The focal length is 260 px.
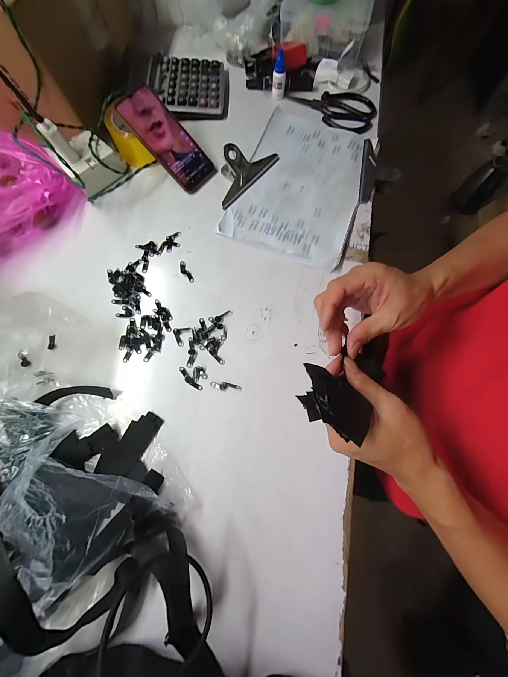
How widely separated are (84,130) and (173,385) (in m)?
0.482

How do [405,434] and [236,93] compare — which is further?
[236,93]

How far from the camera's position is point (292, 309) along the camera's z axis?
401mm

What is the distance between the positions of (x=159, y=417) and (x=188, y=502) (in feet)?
0.373

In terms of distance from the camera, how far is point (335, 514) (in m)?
0.321

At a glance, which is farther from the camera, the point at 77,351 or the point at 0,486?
the point at 77,351

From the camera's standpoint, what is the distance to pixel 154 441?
349mm

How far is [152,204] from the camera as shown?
466 mm

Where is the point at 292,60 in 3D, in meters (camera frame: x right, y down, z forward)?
(0.077, -0.550, 0.503)

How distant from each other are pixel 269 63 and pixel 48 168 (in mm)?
456

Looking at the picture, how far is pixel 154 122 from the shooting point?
43.2cm

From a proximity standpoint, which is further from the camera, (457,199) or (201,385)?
(457,199)

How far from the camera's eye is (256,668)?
11.11 inches

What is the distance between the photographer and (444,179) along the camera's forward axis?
1.601 metres

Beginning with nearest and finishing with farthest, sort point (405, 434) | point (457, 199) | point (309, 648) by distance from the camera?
point (405, 434)
point (309, 648)
point (457, 199)

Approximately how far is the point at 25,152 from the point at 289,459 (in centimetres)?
63.8

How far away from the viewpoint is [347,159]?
47.9cm

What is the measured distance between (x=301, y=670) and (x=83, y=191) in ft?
2.411

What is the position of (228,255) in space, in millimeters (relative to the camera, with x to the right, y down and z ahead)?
(-43, -138, 431)

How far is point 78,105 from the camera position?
1.516ft

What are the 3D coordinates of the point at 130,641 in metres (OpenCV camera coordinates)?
(-0.138, 0.339, 0.291)

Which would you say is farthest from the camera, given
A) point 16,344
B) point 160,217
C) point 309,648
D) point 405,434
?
point 160,217

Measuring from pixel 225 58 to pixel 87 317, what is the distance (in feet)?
2.075
